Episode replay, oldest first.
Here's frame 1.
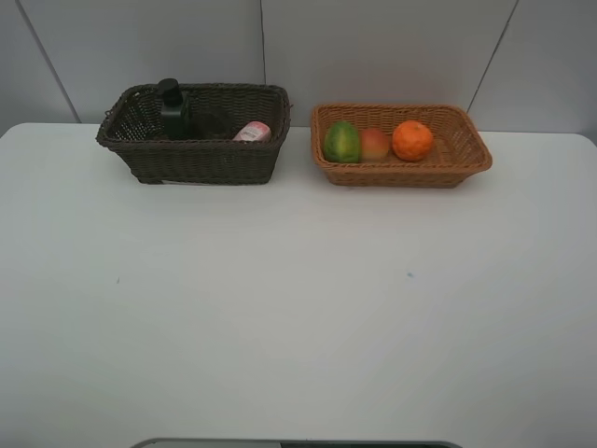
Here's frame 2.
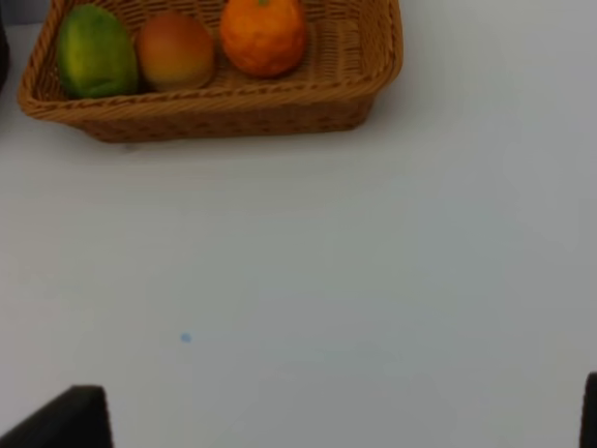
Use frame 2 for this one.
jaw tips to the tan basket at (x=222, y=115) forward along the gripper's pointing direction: 39.0 centimeters
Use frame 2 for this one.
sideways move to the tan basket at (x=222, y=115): left: 8.1 centimeters
